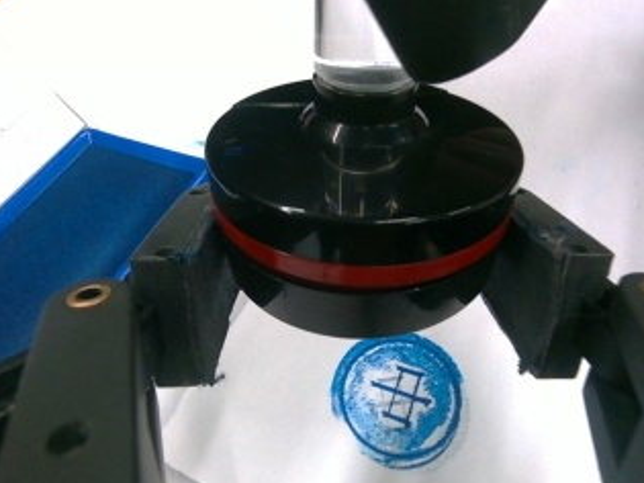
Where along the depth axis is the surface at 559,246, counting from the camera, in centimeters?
6.8 centimeters
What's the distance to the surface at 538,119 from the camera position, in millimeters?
216 millimeters
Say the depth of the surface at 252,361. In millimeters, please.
163 millimeters
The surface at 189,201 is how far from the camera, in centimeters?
8.8 centimeters
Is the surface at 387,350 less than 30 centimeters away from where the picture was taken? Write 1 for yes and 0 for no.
1
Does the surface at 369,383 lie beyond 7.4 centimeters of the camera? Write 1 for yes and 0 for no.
1
